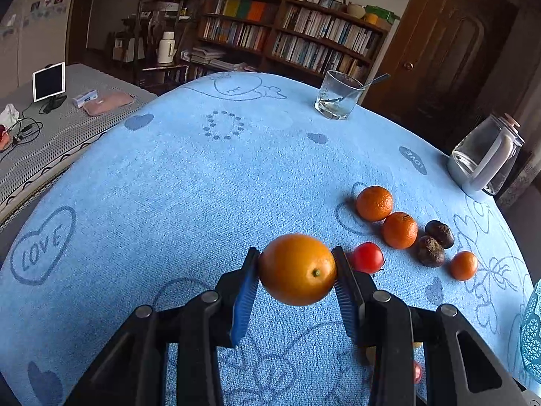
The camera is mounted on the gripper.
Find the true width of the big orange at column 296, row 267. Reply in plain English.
A grasp on the big orange at column 296, row 267 requires a jaw opening of about 4 centimetres.
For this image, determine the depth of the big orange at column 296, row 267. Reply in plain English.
From the viewpoint of this photo, the big orange at column 296, row 267 is 10 centimetres away.
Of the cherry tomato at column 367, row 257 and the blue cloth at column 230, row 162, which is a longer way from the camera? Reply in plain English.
Of the cherry tomato at column 367, row 257 and the blue cloth at column 230, row 162, the one farther from the camera is the blue cloth.
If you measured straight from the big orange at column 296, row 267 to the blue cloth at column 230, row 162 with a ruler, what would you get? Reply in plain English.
The segment joining the big orange at column 296, row 267 and the blue cloth at column 230, row 162 has a length of 15 centimetres.
